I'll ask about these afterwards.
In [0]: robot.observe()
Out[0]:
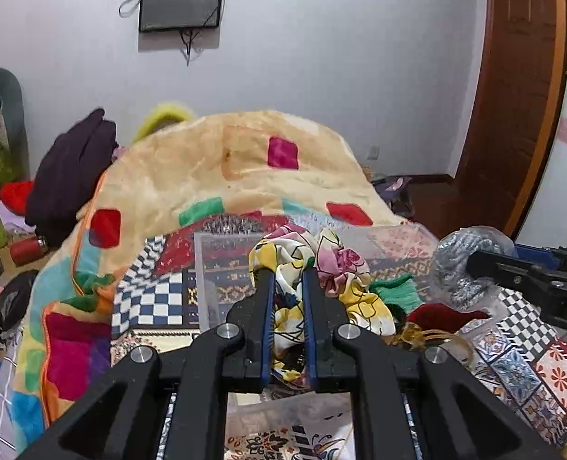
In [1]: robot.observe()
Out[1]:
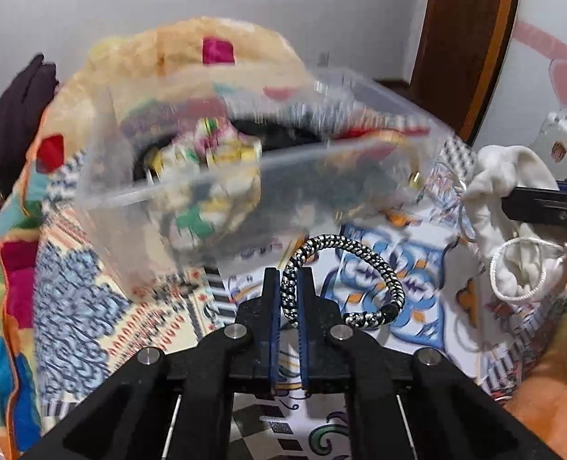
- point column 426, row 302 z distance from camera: 0.17 m
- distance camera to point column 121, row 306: 0.15 m
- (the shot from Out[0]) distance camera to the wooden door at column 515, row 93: 1.28 m
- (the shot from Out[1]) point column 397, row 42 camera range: 1.71 m
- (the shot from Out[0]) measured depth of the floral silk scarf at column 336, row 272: 0.14 m
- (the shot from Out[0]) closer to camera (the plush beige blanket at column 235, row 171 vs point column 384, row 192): the plush beige blanket at column 235, row 171
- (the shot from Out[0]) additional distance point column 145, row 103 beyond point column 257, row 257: 1.11 m
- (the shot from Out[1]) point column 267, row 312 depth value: 0.09 m
